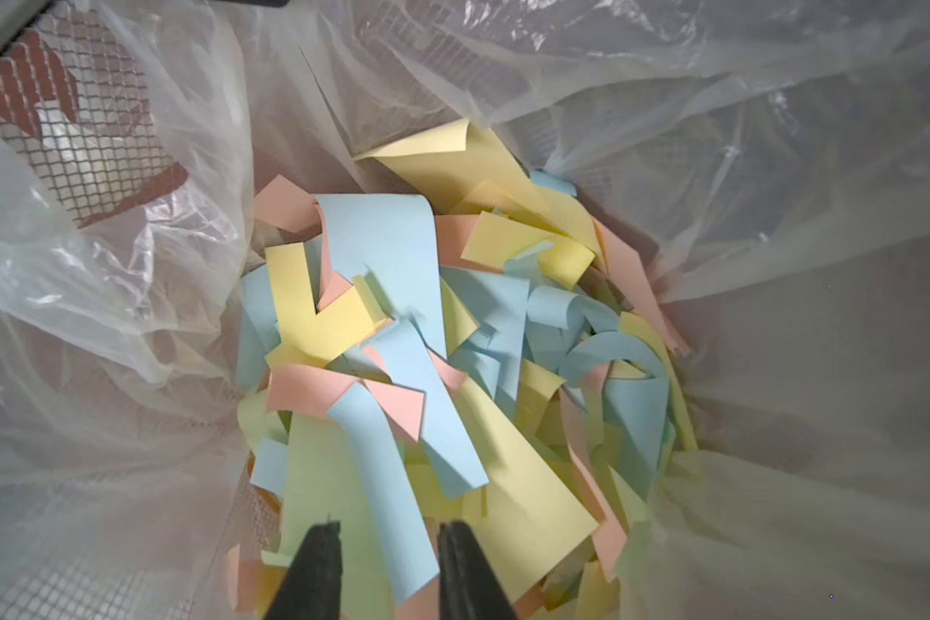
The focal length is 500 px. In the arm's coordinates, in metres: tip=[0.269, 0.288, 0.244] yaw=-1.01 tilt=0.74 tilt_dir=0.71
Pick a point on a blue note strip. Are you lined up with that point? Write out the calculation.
Blue note strip: at (385, 489)
Going straight down, the gripper lands at: (428, 491)
Error right in the image ≈ -0.013 m
Error up in the image ≈ 0.002 m
Image right, in the arm's axes = (cos(yaw), sin(yaw)) = (cos(-1.01), sin(-1.01)) = (0.532, -0.847)
Image up, in the arm's axes = (-sin(yaw), cos(yaw)) = (0.847, 0.532)
Move = error right · image right + error up · image up = -0.013 · (0.532, -0.847) + 0.002 · (0.847, 0.532) = (-0.005, 0.012) m
Goal = tip + move = (0.269, 0.288) + (-0.005, 0.012) = (0.264, 0.300) m
Distance to move = √((-0.005)² + 0.012²) = 0.013 m
Lined up (within 0.02 m)? 0.013 < 0.02, so yes
